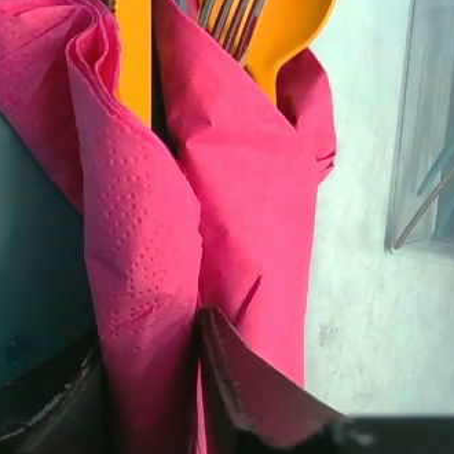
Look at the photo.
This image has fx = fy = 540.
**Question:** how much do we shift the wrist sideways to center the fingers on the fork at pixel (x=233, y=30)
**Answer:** My estimate is 2 cm right.

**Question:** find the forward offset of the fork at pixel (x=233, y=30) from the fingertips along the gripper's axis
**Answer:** 6 cm in the pointing direction.

